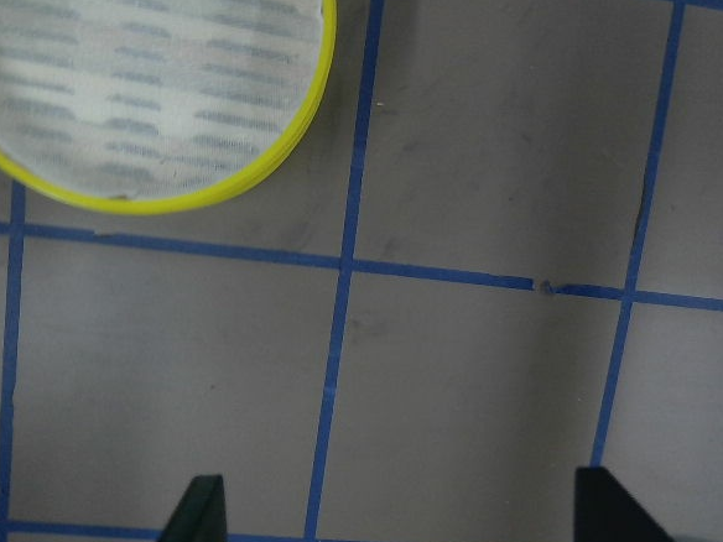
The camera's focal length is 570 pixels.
Please tell me the depth of the surface at (416, 438) as seen from the camera. Give it in inches.
Its depth is about 19.3 inches.
Please report the distance between the lens and the surface at (307, 477). Give it in inches.
19.1 inches from the camera.
depth from camera for the surface at (136, 137)
Give it in inches.
That's 15.9 inches.
Give an estimate of the distance between the surface at (66, 439) and the surface at (289, 53). Give it in inches.
About 13.8 inches.
Distance of the surface at (500, 302) from the lens? Give it in inches.
19.0 inches, roughly.
is the camera less than 6.4 inches away from the surface at (289, 53)
No.
how far is it the surface at (500, 302) to the surface at (51, 82)
Give it in inches.
14.8 inches or so.
